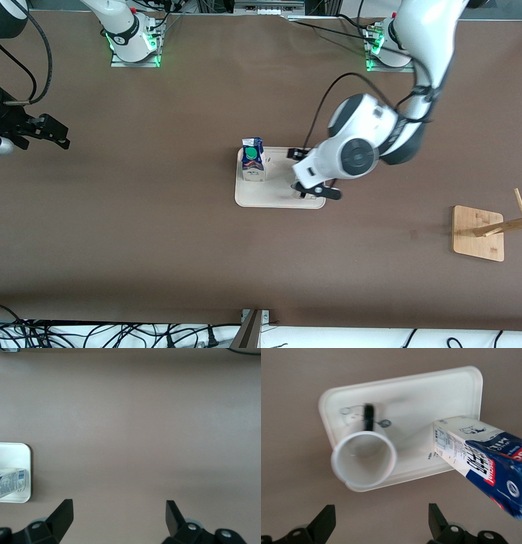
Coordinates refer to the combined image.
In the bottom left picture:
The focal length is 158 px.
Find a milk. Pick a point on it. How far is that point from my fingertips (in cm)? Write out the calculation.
Where the fingertips would meet: pixel (121, 504), depth ≈ 16.4 cm
Milk: pixel (12, 480), depth ≈ 51.9 cm
Ahead = object depth - fingertip depth = 51.9 - 16.4 = 35.5 cm
Right of the fingertips ≈ -38.5 cm
Down from the fingertips ≈ 5.4 cm
Total distance = sqrt(ahead^2 + right^2 + down^2) = sqrt(35.5^2 + (-38.5)^2 + 5.4^2) = 52.6 cm
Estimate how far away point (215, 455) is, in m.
0.540
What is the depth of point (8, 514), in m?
0.588
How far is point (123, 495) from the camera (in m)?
0.562
